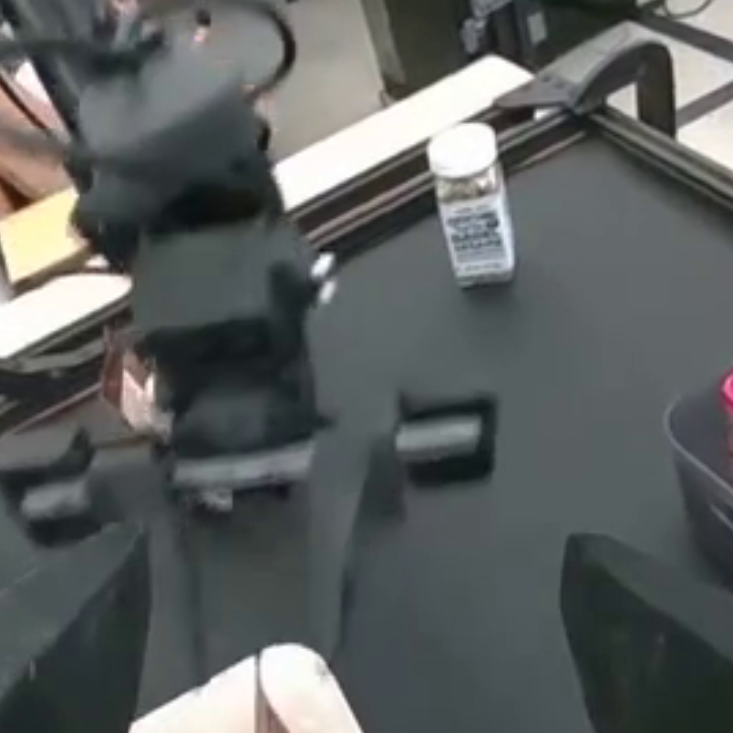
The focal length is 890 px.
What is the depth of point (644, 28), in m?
2.532
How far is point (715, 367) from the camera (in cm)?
52.8
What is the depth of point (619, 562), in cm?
9.4
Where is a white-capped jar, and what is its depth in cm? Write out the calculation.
Position in the image: (460, 151)
Endpoints: (458, 128), (487, 284)
Size in pixels = √((487 − 458)² + (284 − 128)²) = 159 px
Real size ≈ 11.3 cm
Distance = focal length × real size / size in pixels = 890 × 11.3 / 159 = 63.3 cm
